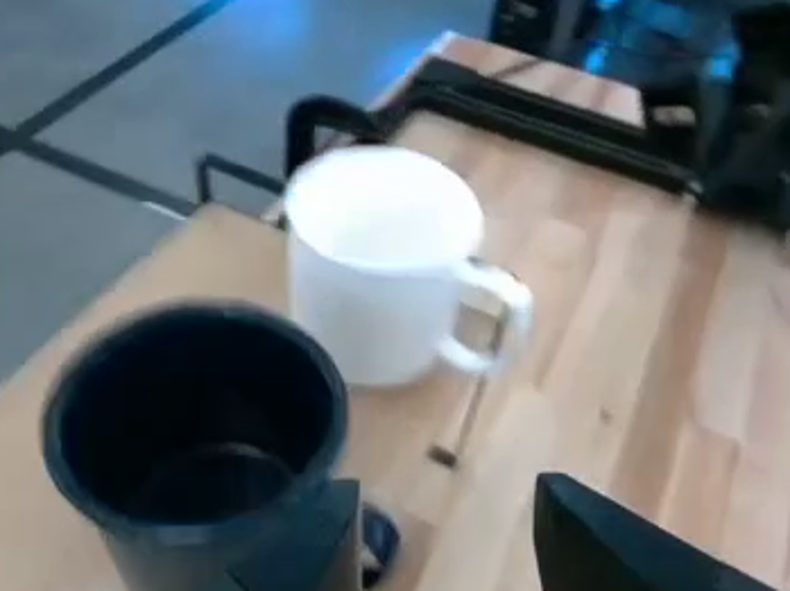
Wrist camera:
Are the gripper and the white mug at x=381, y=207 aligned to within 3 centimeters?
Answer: yes
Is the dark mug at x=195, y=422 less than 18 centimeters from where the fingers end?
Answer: no
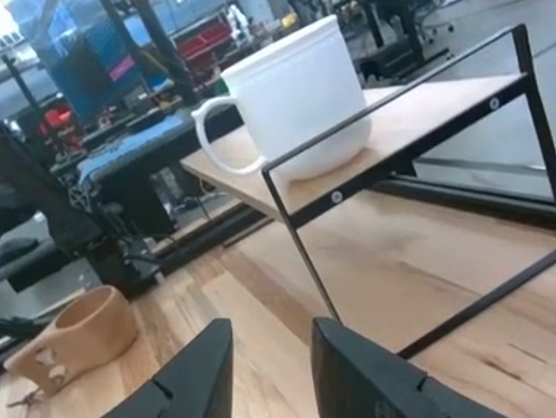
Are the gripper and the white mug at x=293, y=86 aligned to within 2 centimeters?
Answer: no
